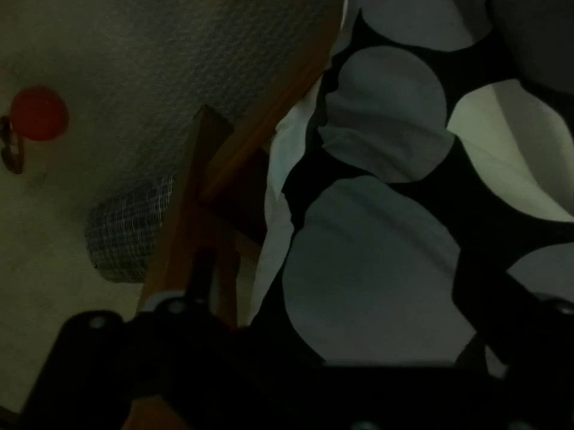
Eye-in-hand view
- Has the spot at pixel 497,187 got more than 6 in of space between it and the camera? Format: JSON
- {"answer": true}
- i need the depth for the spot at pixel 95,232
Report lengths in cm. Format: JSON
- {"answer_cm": 89.1}
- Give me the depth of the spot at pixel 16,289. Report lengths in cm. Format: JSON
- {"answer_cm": 112.3}
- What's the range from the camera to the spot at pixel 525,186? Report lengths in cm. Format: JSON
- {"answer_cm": 24.3}
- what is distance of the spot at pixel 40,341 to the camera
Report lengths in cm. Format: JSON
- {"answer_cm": 119.6}
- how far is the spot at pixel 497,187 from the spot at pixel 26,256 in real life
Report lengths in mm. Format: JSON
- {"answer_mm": 1157}
